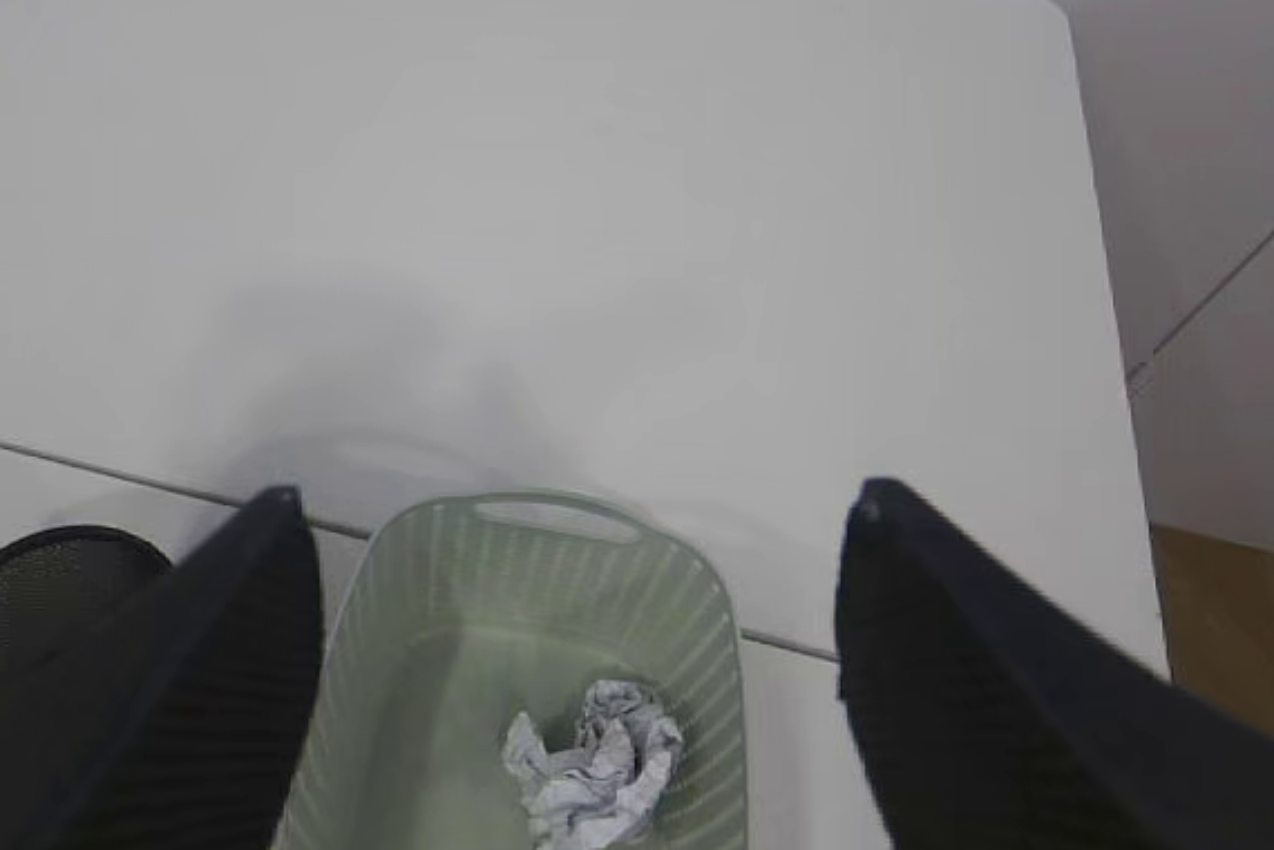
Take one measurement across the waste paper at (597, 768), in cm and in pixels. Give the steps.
True span: about 6.8 cm
Endpoints: (521, 801), (682, 733)
Span in the image = sqrt((682 - 521)^2 + (801 - 733)^2) = 175 px
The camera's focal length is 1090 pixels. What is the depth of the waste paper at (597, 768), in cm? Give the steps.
Distance from the camera = focal length * true span / span in the image = 1090 * 6.8 / 175 = 42.4 cm
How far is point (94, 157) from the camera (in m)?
0.631
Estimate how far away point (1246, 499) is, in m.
1.385
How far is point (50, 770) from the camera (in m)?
0.068
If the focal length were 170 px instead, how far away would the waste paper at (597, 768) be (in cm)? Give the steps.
Distance from the camera = focal length * true span / span in the image = 170 * 6.8 / 175 = 6.6 cm
